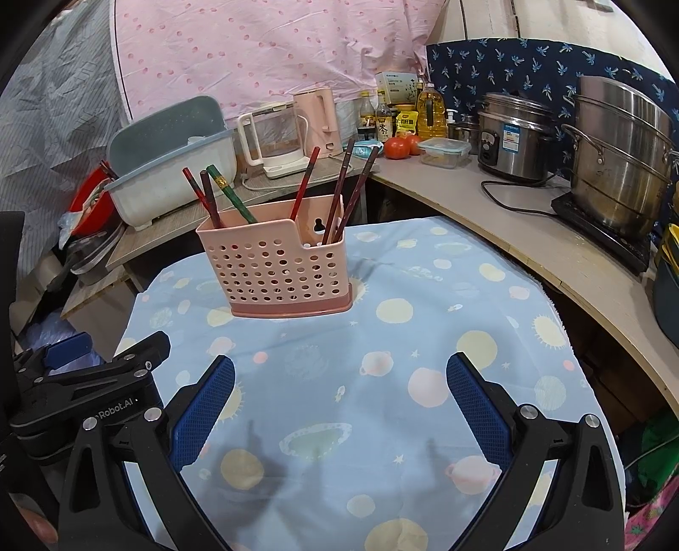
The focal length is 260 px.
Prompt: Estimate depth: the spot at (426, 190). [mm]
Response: 584

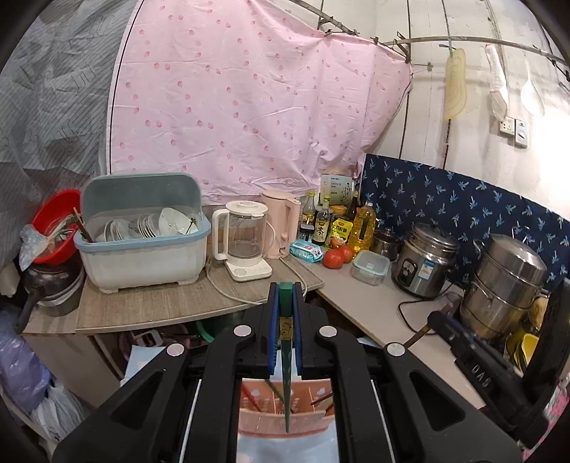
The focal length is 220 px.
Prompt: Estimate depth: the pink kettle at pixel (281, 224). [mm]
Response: 805

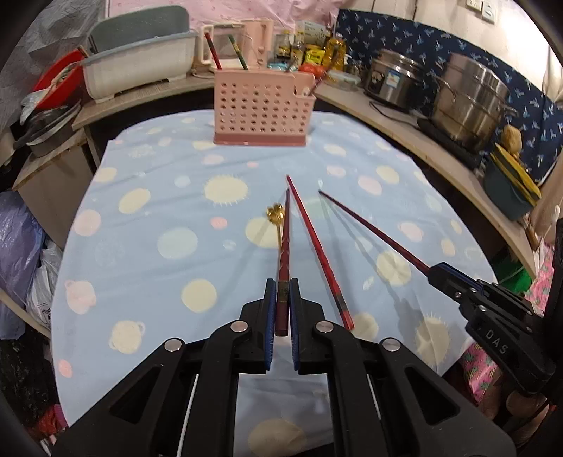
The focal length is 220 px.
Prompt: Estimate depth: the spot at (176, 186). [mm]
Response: 288

